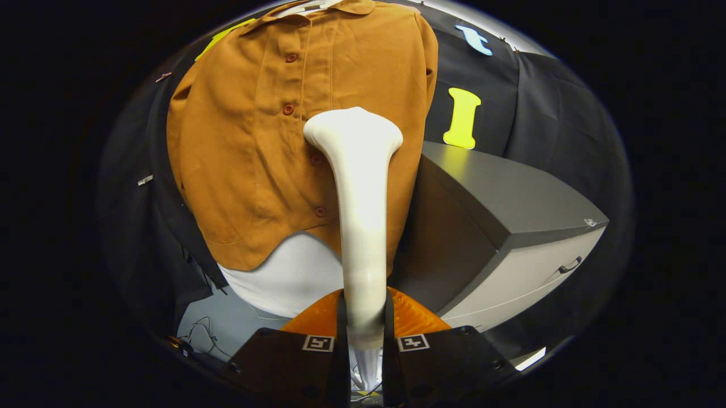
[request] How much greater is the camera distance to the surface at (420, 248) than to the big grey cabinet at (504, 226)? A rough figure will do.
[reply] 0.13 m
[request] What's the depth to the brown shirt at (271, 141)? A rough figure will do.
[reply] 0.19 m
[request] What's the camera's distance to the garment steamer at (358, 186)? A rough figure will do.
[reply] 0.13 m
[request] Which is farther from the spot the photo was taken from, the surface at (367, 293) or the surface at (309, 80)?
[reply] the surface at (309, 80)
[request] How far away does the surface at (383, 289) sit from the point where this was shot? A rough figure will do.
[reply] 0.12 m
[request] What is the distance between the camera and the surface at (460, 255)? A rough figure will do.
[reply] 0.13 m
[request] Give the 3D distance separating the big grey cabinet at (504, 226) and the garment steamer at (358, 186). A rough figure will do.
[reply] 0.10 m
